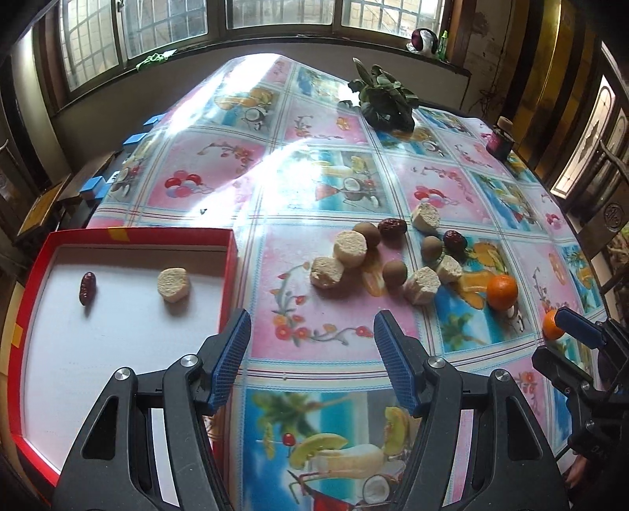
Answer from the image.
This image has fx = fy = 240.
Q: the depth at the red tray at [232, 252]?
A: 17.7 centimetres
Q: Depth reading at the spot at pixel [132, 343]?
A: 14.3 centimetres
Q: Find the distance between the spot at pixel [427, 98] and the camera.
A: 103.7 centimetres
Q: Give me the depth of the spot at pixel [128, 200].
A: 22.2 centimetres
